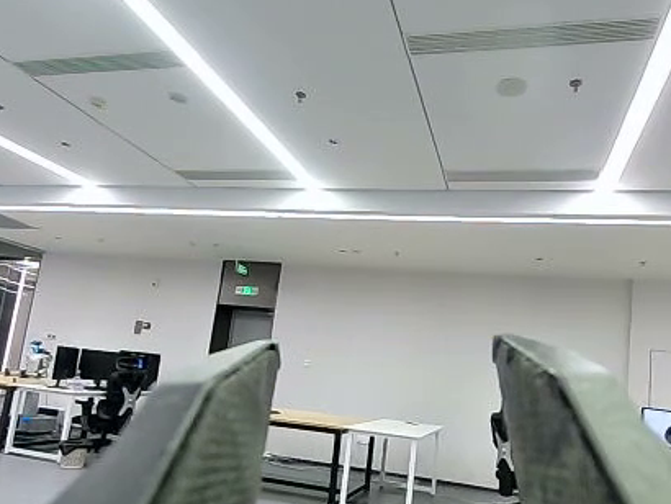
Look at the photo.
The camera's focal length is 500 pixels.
<question>Is it the case that the spot at (228, 478) is closer to the camera than the spot at (373, 9)?
1: No 2: Yes</question>
<answer>2: Yes</answer>
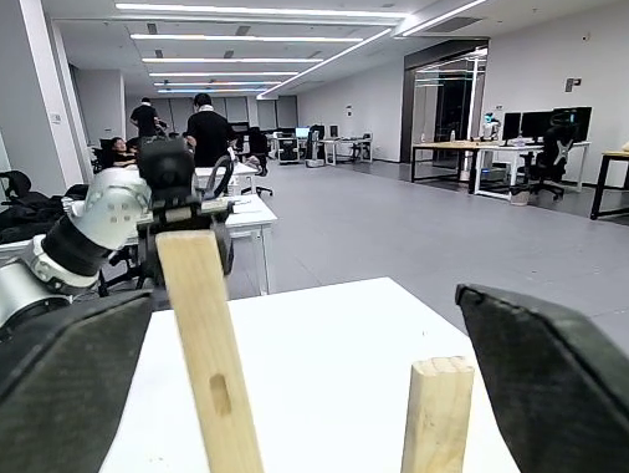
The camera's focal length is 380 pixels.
<question>Is it the case that the spot at (480, 294) is closer to the camera than the spot at (55, 347)?
1: Yes 2: No</question>
<answer>2: No</answer>
